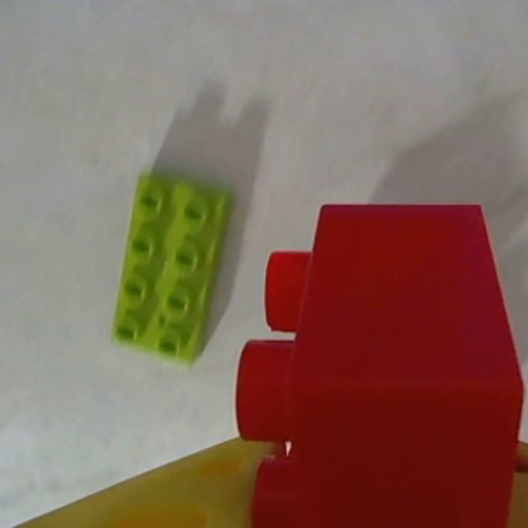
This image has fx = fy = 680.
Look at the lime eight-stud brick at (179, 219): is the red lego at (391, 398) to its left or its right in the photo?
Right
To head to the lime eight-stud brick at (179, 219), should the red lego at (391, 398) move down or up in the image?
Up
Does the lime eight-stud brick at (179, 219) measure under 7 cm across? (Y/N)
Y
